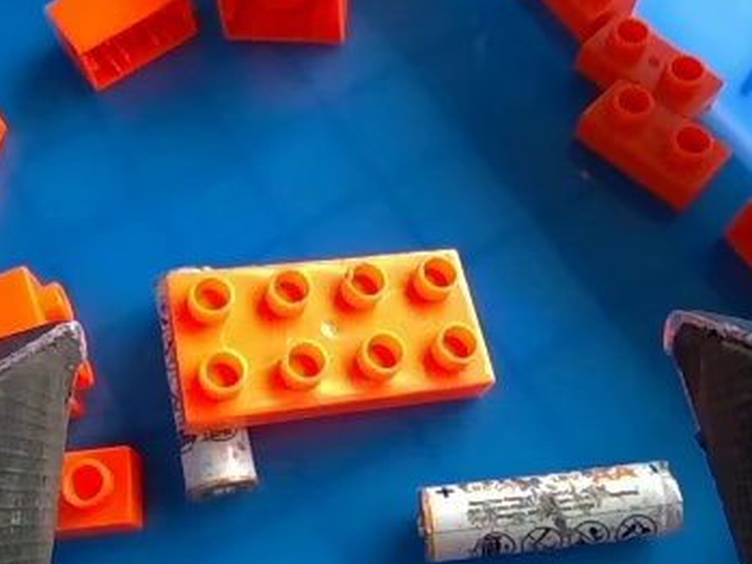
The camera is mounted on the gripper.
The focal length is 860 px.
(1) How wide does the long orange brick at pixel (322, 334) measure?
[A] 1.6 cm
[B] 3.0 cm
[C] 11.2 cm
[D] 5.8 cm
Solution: B
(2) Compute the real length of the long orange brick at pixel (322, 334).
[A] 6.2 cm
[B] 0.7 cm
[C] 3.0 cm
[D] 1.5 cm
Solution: A
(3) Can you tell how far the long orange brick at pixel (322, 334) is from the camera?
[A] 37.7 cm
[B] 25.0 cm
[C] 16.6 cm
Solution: C
